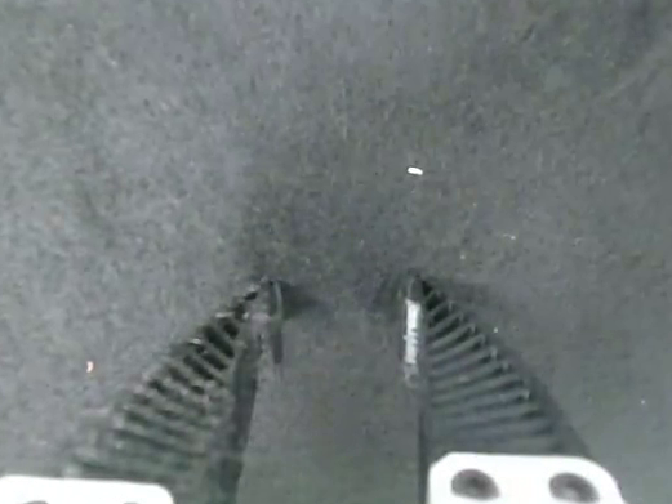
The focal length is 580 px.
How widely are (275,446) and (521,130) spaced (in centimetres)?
8.6

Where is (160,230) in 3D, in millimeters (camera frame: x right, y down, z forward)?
(-34, -4, 112)

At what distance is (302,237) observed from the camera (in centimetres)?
11.5

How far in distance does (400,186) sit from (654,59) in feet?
0.168

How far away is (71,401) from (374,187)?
7.8 cm

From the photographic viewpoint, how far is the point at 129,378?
0.124 meters

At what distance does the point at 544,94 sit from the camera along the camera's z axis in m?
0.108

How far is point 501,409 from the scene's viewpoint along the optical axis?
0.091 m

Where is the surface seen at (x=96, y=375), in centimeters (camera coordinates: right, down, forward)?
(-5.0, 2.6, 12.4)

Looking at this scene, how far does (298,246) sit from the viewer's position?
0.380ft

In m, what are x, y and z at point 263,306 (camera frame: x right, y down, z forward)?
(-0.013, 0.010, 0.109)

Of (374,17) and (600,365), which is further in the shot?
(600,365)

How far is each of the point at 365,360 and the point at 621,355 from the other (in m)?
0.057

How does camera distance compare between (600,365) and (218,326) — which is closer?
(218,326)

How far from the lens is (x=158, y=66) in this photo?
10.0 cm

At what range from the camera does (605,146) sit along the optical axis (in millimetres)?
113

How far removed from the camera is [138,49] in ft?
0.324

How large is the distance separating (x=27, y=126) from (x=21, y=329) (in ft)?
0.137

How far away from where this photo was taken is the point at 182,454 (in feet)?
0.271

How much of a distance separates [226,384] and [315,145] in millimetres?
45
